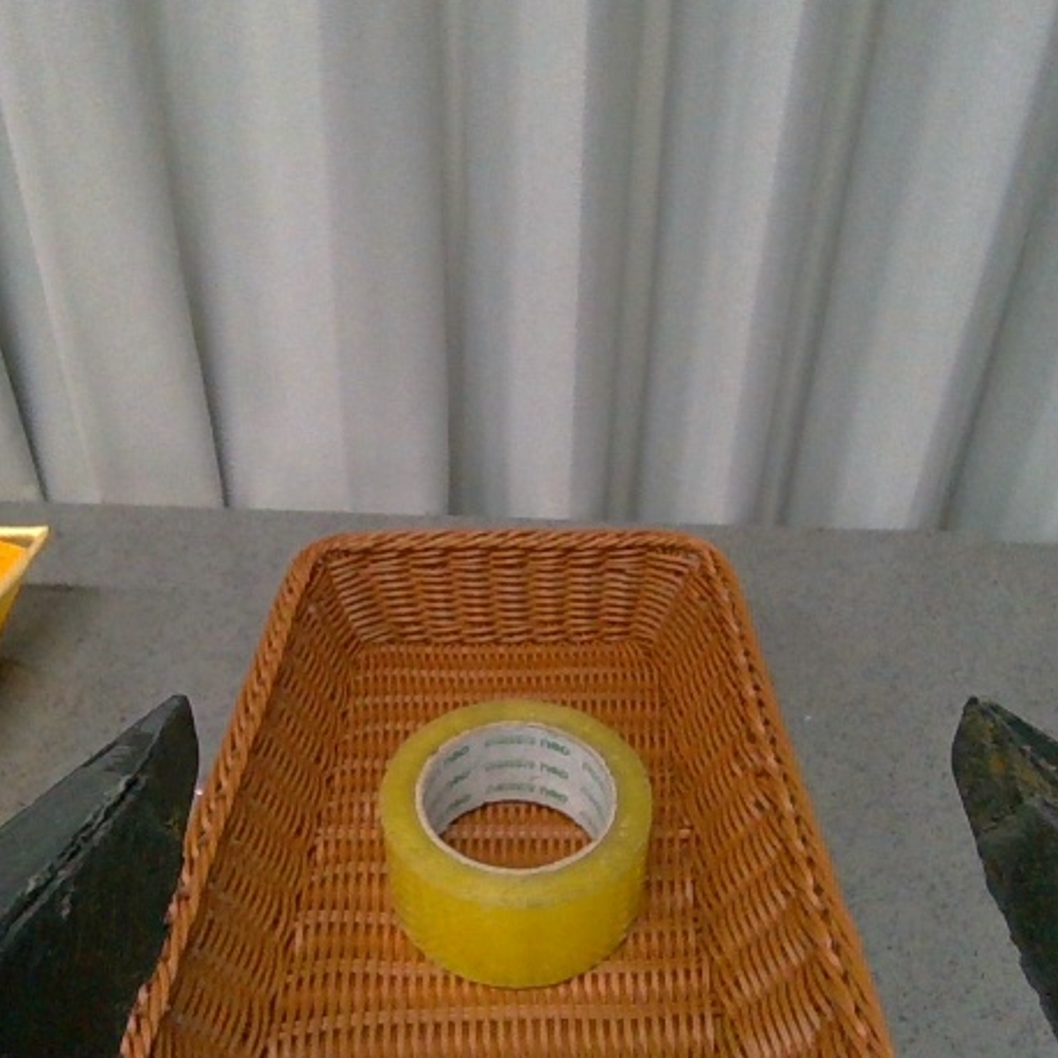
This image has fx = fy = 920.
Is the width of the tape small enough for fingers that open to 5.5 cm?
No.
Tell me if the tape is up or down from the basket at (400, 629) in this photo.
Down.
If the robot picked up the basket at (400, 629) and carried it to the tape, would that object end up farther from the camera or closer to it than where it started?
Closer.
